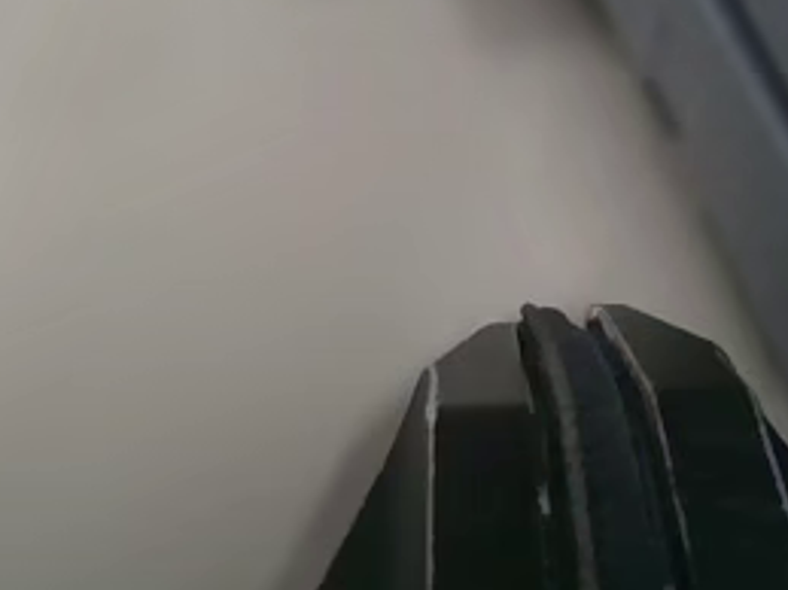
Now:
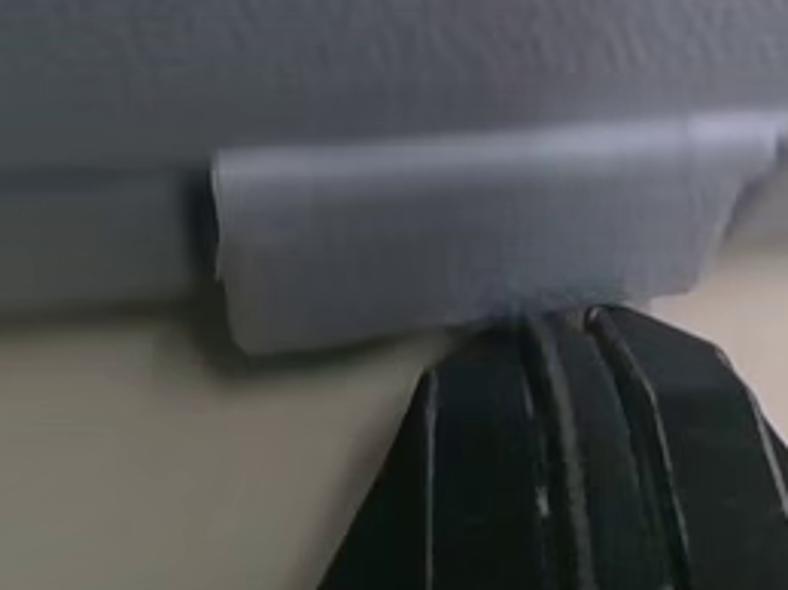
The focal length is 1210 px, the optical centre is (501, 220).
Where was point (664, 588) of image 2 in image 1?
on the gripper
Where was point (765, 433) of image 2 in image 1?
on the gripper
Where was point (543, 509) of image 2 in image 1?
on the gripper
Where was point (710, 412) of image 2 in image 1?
on the gripper
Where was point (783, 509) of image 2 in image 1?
on the gripper
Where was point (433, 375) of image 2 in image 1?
on the gripper
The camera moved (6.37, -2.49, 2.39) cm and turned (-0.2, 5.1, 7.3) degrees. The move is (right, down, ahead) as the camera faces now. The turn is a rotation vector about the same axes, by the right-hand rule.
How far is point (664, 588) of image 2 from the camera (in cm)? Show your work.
In image 1: it moves with the camera, so can't triangulate
Depth: about 6.2 cm
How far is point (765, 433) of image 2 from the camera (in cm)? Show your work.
In image 1: it moves with the camera, so can't triangulate
Depth: about 7.2 cm
